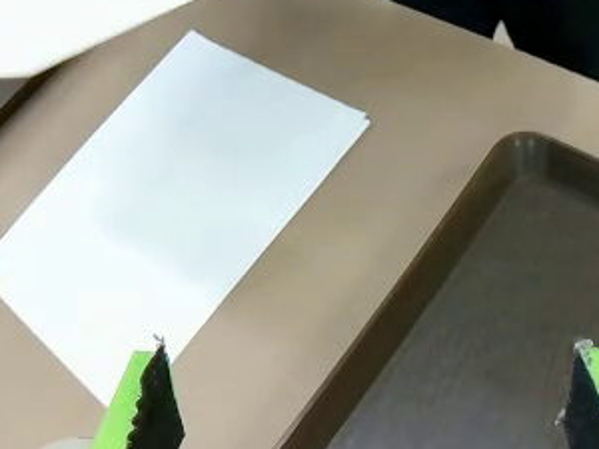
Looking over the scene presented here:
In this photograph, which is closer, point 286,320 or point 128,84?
point 286,320

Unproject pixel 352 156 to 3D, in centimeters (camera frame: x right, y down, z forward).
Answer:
(4.1, -5.2, 55.3)

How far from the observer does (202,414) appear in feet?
1.586

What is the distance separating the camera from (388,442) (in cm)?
43.6

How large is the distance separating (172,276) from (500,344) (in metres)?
0.246

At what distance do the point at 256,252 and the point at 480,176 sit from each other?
0.565 feet

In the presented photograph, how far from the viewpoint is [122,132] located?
0.627 meters

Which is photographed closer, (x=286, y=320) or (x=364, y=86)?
(x=286, y=320)

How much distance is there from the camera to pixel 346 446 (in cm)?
44.1

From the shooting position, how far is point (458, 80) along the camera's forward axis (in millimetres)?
563

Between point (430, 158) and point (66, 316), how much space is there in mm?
309

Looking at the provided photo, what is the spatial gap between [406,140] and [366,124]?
0.120 feet

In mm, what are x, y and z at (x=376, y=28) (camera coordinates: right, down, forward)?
(66, -171, 612)

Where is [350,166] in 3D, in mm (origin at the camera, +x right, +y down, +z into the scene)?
(39, -44, 550)

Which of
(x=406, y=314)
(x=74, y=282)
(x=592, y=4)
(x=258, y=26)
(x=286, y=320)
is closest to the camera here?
(x=406, y=314)

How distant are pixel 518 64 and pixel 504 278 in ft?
0.628

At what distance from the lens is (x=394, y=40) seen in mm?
600

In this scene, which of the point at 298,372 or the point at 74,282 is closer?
the point at 298,372

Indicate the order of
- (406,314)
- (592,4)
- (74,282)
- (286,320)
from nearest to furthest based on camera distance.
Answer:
1. (406,314)
2. (286,320)
3. (74,282)
4. (592,4)

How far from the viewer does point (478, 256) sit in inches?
18.92

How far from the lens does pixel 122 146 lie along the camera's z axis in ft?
2.028

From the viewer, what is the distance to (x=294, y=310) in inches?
19.84

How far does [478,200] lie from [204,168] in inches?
8.87
